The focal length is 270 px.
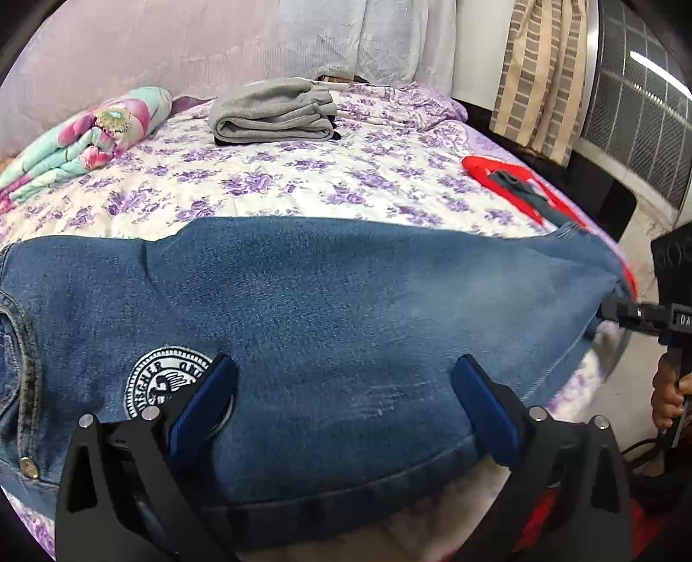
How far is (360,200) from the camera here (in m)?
0.273

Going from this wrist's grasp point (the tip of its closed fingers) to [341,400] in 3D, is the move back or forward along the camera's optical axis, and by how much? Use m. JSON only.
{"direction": "back", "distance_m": 0.024}

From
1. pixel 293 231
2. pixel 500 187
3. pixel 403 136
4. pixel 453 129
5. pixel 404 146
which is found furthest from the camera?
pixel 453 129

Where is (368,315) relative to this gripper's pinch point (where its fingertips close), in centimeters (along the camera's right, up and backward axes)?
(1.3, 1.9, -0.3)

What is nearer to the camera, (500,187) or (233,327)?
(233,327)

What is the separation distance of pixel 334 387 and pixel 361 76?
95.5 centimetres

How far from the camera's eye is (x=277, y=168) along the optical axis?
0.321 metres

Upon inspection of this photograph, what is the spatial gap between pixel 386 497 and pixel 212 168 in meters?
0.394

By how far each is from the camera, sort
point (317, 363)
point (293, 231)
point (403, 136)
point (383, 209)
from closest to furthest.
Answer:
1. point (317, 363)
2. point (293, 231)
3. point (383, 209)
4. point (403, 136)

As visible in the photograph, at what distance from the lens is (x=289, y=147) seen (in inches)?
15.51

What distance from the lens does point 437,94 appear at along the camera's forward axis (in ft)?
2.477

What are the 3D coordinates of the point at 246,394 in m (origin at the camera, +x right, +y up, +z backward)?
(-0.042, -0.047, -0.103)

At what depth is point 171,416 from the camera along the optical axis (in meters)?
0.066

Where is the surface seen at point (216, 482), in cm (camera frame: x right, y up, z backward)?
(-4.9, -7.7, -7.3)

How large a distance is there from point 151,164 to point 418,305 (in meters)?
0.440

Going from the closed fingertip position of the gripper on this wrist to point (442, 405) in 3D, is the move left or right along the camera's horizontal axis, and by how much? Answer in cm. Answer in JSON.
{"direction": "right", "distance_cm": 4.6}

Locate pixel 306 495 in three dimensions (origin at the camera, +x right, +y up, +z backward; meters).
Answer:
(-0.015, -0.086, -0.083)

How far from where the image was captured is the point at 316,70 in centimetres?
63.6

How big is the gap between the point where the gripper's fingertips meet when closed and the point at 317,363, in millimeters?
19

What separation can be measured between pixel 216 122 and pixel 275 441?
0.461 meters

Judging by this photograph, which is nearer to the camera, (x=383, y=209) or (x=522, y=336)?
(x=522, y=336)

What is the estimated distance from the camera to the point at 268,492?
0.081m

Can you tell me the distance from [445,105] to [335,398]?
986mm

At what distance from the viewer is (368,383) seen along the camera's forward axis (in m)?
0.113

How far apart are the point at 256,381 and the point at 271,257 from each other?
6.5cm

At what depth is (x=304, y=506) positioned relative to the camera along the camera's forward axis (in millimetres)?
79

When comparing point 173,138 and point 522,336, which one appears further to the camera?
point 173,138
